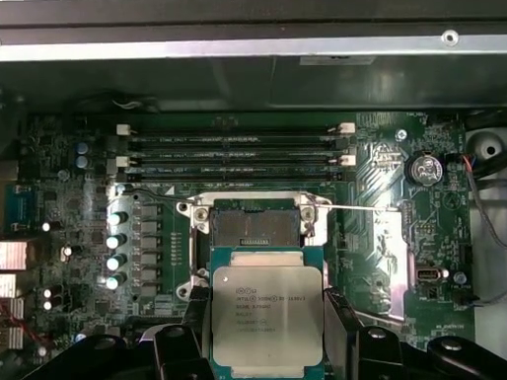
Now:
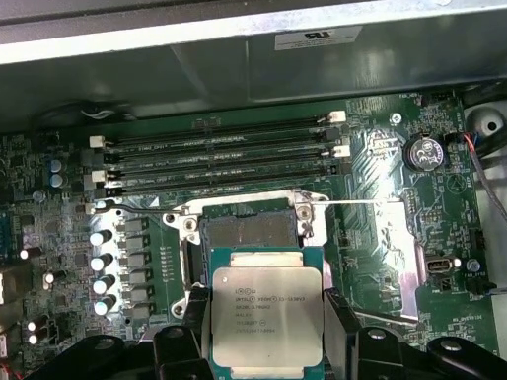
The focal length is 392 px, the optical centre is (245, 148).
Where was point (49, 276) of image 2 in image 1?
[67, 249]
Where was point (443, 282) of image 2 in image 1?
[430, 291]
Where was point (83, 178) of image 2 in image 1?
[106, 162]
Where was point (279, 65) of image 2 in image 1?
[300, 77]
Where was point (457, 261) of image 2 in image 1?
[445, 272]
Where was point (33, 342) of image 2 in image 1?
[47, 307]
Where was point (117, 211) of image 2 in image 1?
[135, 196]
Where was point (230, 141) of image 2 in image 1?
[245, 141]
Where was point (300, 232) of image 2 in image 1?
[302, 231]
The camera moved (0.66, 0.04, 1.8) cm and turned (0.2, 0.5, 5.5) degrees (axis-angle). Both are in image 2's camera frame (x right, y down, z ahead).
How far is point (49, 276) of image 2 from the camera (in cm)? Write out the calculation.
In image 1: (67, 249)
Lens distortion: small
Corrected for the turn = (67, 249) rotated by (-0.2, -0.5, -5.5) degrees = (73, 268)
Disparity in x = 73 - 49 = 24 px
Pixels from centre = 73 - 245 = -172 px
Depth = (focal length * move right - pixels from centre * move ahead) / disparity = (392 * 0.66 - (-172) * 1.8) / 24 = (258.72 - (-309.6)) / 24 = 568.32 / 24 = 23.7 cm
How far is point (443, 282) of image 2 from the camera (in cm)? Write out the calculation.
In image 1: (430, 291)
Lens distortion: small
Corrected for the turn = (430, 291) rotated by (-0.2, -0.5, -5.5) degrees = (439, 274)
Disparity in y = 274 - 282 = -8 px, too small to triangulate
Depth by eye: about 23.3 cm
